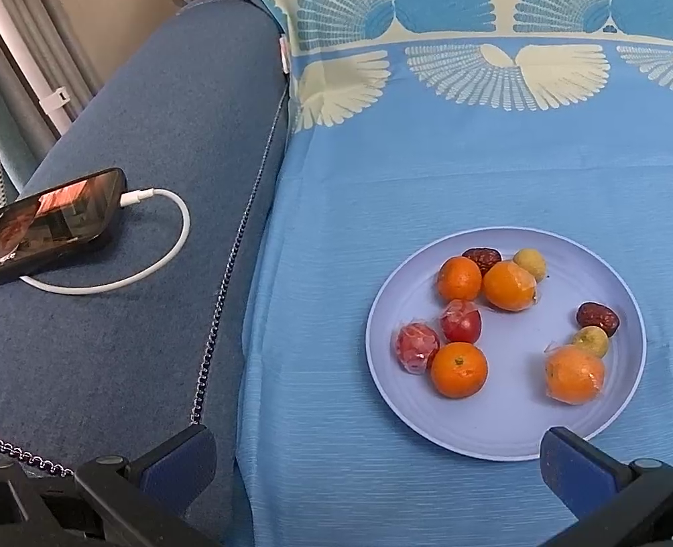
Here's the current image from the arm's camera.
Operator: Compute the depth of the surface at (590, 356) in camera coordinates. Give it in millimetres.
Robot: 290 millimetres
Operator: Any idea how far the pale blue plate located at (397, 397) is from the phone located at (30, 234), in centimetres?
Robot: 27.6 centimetres
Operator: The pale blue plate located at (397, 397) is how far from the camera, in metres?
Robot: 0.329 metres
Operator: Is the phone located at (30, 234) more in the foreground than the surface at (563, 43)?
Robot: Yes
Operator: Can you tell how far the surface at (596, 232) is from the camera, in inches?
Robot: 15.9 inches
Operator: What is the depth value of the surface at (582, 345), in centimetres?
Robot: 31.2 centimetres
